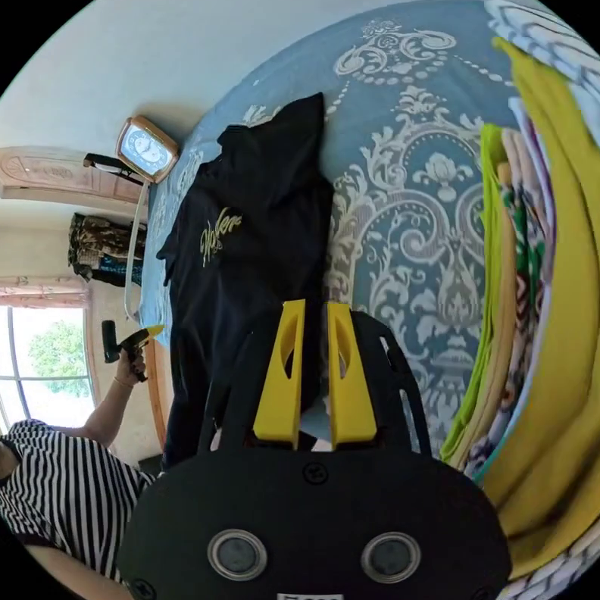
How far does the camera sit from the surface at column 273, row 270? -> 33 centimeters.
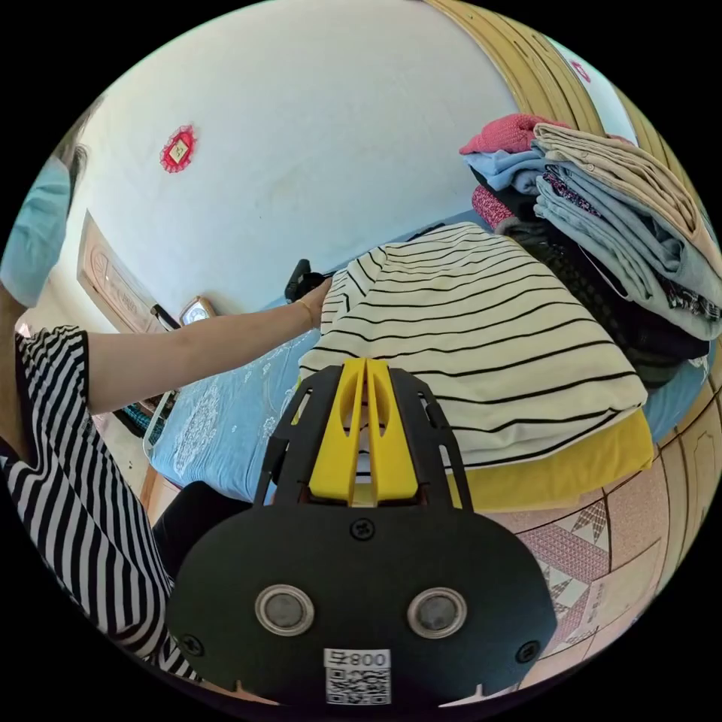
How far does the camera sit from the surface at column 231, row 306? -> 115 centimeters.
